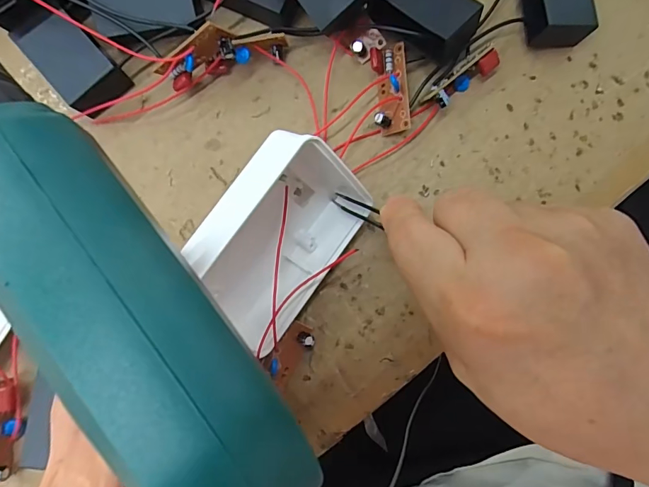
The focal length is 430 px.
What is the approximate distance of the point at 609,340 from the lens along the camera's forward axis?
113mm

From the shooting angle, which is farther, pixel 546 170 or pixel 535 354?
pixel 546 170

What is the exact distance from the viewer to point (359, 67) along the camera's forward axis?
0.728ft

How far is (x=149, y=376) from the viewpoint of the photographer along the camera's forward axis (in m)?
0.06

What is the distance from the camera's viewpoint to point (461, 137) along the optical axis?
214 mm

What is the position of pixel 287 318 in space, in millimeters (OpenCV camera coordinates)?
(-16, 35, 198)

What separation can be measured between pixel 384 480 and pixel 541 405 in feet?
0.92

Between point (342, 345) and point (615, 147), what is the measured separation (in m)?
0.17

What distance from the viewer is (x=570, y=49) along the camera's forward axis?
214mm

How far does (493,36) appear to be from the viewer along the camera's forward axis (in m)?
0.22

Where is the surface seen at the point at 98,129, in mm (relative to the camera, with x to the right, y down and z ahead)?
(-114, -58, 229)

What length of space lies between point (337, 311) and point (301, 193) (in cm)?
6.0

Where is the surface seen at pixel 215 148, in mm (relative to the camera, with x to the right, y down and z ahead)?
(-55, -49, 225)

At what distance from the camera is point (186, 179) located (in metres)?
0.23

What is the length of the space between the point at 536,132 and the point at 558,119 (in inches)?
0.54

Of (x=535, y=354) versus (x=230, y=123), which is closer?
(x=535, y=354)

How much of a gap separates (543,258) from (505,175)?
0.10 meters

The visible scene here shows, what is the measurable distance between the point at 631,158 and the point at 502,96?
0.07 meters

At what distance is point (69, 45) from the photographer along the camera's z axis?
0.724 ft

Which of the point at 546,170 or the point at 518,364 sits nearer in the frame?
the point at 518,364

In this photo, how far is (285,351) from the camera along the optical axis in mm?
205
